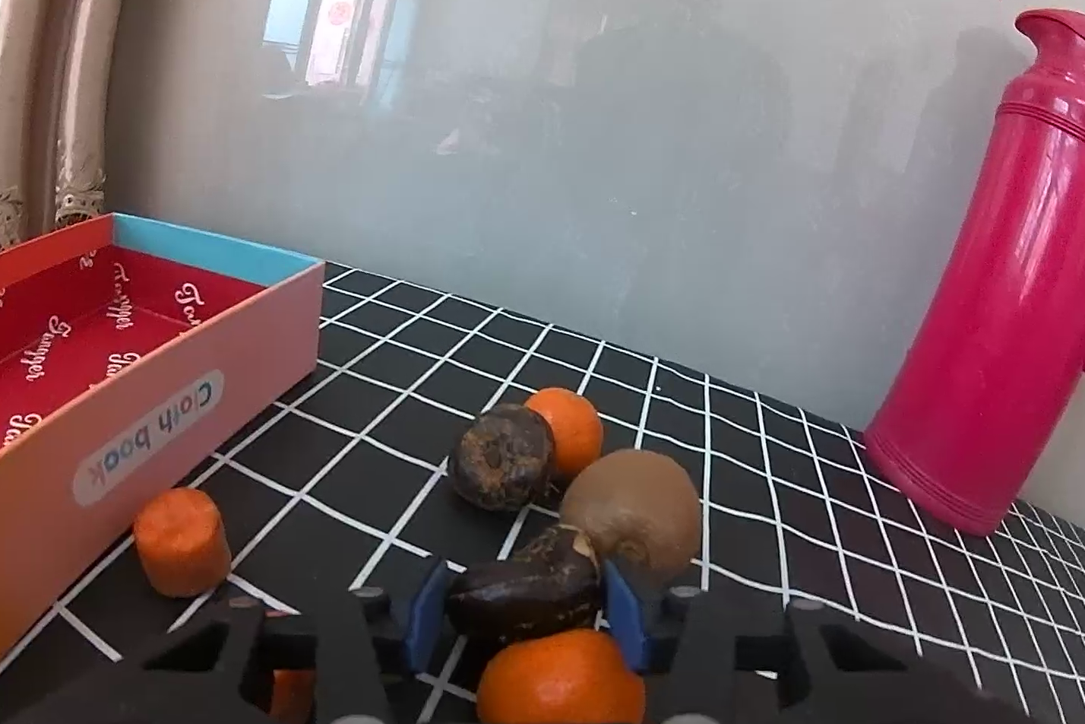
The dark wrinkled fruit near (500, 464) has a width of 3.8 cm.
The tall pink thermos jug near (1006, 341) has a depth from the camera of 25.2 cm.
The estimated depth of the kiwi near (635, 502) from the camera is 17.8 cm.
